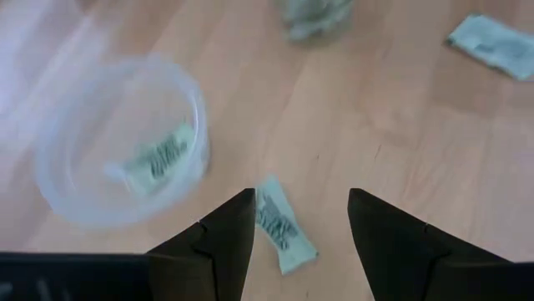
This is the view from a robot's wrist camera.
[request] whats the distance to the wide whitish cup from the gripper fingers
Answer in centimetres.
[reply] About 17.0 centimeters.
